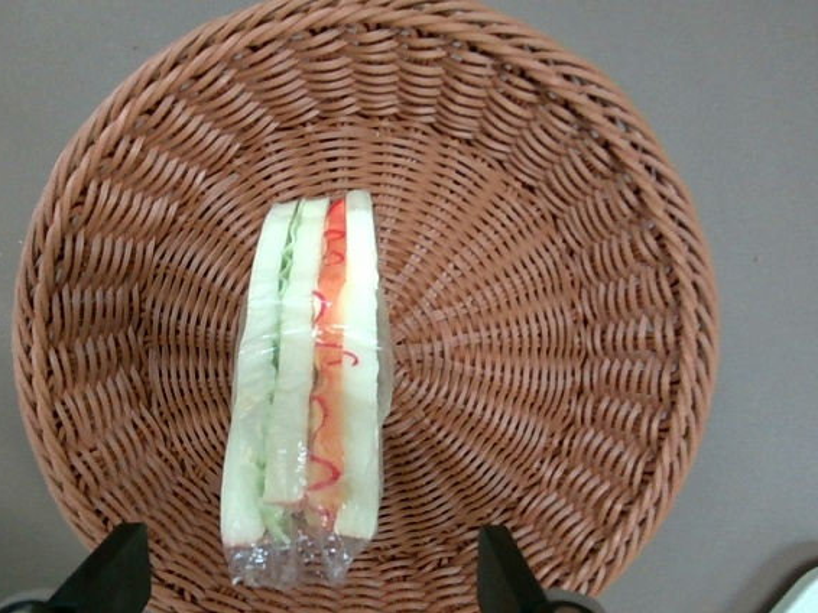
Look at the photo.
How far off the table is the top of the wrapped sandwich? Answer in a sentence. Measured up from the table, the highest point of the wrapped sandwich is at 0.133 m.
